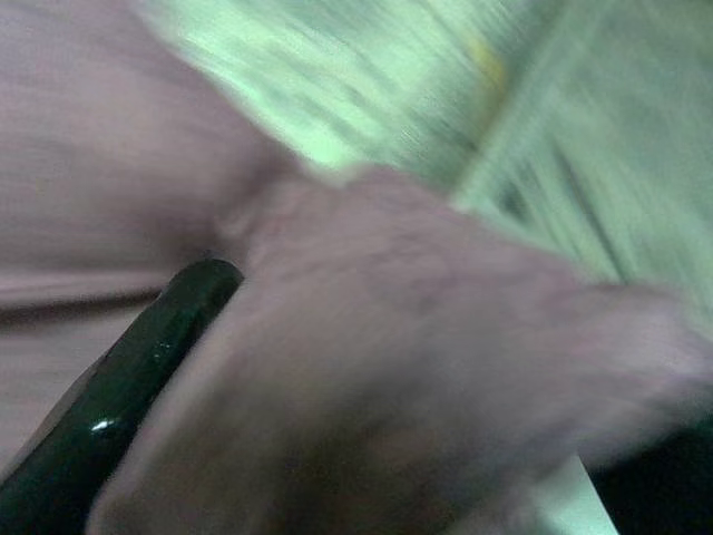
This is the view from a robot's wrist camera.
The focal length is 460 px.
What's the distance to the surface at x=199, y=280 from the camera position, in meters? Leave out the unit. 0.076
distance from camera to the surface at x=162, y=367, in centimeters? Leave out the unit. 6.3
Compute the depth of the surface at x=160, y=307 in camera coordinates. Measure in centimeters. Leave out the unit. 6.9
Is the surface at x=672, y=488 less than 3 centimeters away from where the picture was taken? no
